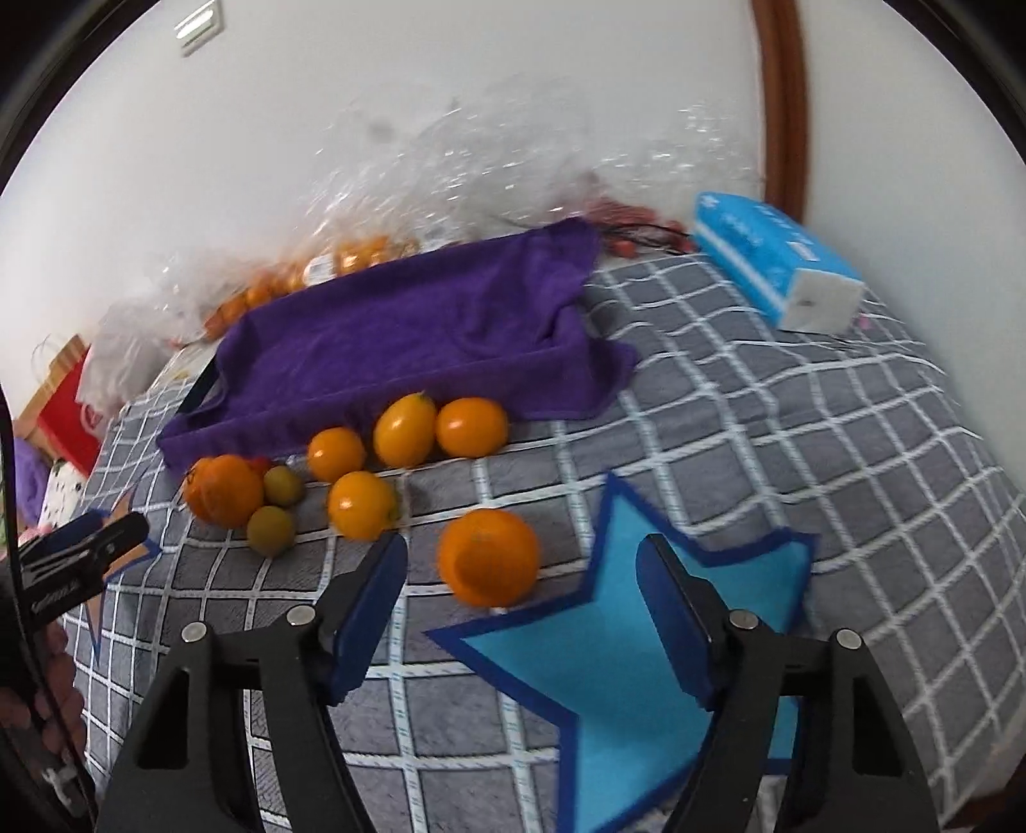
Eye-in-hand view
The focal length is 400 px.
Query: Where along the depth axis is the blue tissue pack, counting from the camera?
Result: roughly 21.7 cm
Query: Where along the depth axis is the lone orange, counting from the camera?
Result: roughly 13.9 cm
Query: Quick one: is the lone orange under 2 cm wide? Answer yes or no.
Result: no
Query: how far away is the blue tissue pack located at (776,263) from the lone orange located at (488,557)
Result: roughly 26.6 cm
